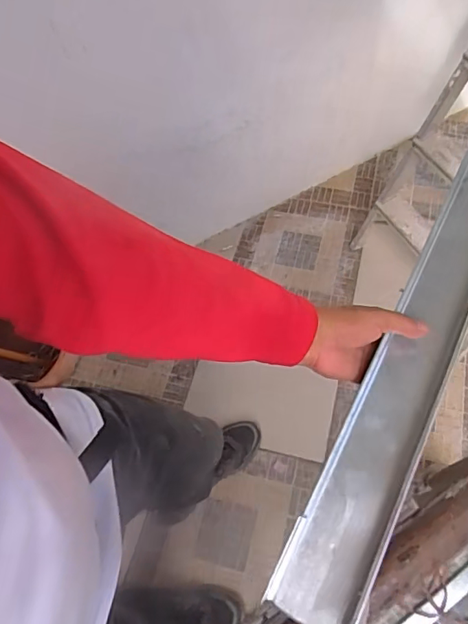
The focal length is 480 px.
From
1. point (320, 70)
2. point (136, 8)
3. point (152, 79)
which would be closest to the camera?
point (136, 8)

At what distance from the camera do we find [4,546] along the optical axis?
26.7 cm

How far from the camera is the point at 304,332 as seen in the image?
0.445 metres

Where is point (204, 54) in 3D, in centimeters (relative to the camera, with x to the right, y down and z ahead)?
(-6.7, -58.1, 103.1)

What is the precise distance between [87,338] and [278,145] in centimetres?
117.2

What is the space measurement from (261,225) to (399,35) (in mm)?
744

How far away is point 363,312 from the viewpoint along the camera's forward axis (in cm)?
47.3

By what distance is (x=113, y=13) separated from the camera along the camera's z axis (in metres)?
0.947

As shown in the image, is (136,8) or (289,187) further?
(289,187)

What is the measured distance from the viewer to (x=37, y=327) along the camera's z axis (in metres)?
0.355

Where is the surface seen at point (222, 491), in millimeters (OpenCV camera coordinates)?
(-20, 455, 1353)

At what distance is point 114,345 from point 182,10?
2.664ft

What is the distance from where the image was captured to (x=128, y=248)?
36.4 centimetres

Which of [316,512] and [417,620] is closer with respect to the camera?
[316,512]

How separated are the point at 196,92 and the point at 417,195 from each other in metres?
0.902

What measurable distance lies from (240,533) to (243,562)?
0.062 m

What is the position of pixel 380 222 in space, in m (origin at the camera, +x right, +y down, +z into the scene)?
(0.458, -0.279, 1.440)

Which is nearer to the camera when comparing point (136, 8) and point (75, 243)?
point (75, 243)

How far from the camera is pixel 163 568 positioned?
4.264 ft

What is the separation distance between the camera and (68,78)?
1.146 metres

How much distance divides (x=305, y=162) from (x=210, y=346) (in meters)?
1.314

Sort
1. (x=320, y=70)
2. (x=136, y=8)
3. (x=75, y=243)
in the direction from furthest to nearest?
(x=320, y=70), (x=136, y=8), (x=75, y=243)

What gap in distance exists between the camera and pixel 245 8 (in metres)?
0.882
